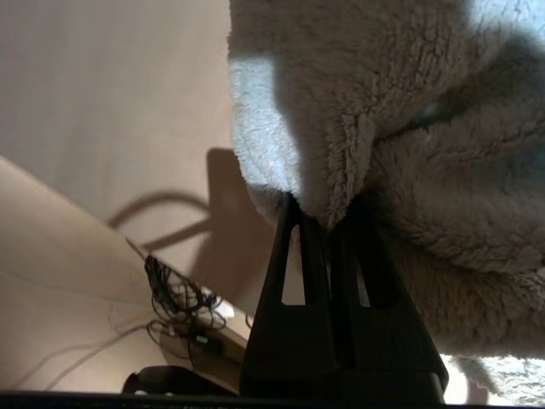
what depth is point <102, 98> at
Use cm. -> 17.6 centimetres
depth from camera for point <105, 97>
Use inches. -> 6.9 inches
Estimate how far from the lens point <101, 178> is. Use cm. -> 19.6 centimetres
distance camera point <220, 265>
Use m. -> 0.191 metres
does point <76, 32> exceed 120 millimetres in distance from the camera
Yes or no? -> Yes
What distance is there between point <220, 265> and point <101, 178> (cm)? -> 7.7 centimetres
